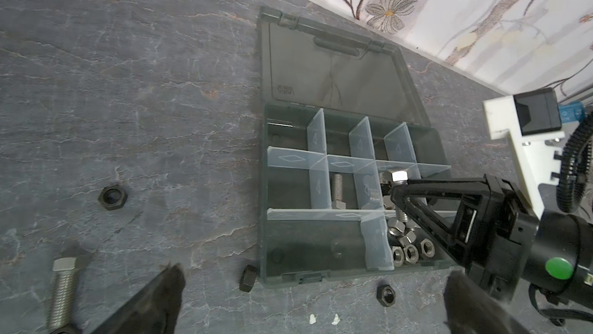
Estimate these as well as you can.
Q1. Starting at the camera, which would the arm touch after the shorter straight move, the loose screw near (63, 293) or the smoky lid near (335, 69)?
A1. the loose screw

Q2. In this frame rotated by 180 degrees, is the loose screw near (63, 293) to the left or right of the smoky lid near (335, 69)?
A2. right

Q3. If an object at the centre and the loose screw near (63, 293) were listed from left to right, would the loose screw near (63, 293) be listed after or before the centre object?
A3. before

